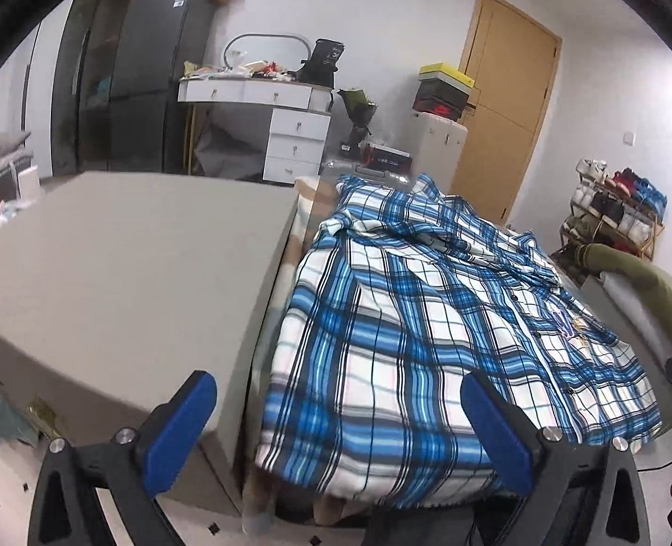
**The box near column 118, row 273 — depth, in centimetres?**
About 16.3 centimetres from the camera.

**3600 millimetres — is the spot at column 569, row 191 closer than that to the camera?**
yes

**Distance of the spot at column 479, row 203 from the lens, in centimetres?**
Depth: 217.2 centimetres.

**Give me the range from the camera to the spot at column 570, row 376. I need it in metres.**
It's 0.234 metres away.

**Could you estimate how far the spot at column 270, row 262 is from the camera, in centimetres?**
22.2 centimetres, roughly.

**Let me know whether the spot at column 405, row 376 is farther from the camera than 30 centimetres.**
no

